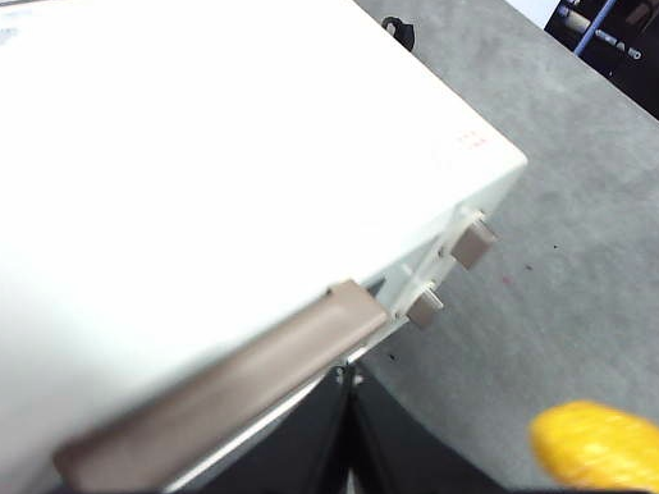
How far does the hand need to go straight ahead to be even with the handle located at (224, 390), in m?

Approximately 0.076m

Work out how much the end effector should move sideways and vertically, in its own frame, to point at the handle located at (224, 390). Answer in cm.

Left 4.6cm, then down 4.6cm

